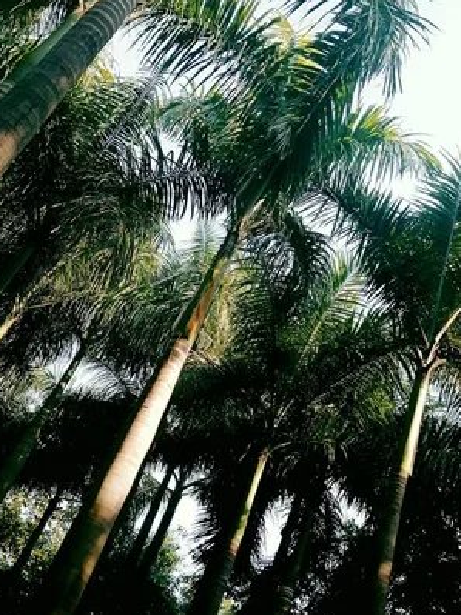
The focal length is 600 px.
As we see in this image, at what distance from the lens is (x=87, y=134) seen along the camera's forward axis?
7.82 meters

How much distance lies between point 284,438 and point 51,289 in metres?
4.85

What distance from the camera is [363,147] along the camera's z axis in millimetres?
7488

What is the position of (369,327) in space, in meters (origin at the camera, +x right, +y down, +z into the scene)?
(2.14, 0.30, 9.41)

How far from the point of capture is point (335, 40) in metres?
5.35

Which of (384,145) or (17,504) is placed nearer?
(384,145)

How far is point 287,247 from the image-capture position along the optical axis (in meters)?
7.69

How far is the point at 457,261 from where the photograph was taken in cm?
766

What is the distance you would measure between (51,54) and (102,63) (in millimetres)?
6394

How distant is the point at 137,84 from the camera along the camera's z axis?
8.09 m

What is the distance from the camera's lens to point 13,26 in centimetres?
625

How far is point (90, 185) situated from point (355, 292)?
5.07 meters

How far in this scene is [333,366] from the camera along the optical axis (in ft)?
31.8

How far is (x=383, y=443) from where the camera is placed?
11415 mm

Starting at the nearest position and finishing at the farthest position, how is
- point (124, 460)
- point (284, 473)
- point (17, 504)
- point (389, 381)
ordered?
point (124, 460) < point (389, 381) < point (284, 473) < point (17, 504)

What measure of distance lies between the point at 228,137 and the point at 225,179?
0.52 metres

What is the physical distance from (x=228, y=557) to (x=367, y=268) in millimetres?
4646

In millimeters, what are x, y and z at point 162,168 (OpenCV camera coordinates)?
(-869, -1781, 7484)

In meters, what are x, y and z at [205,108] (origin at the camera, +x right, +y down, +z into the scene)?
(-0.31, -2.48, 7.24)

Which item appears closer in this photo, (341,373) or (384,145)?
(384,145)

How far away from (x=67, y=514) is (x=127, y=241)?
51.8ft

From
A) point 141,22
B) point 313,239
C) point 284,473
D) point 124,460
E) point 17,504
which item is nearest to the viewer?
point 124,460

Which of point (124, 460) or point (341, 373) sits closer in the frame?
point (124, 460)
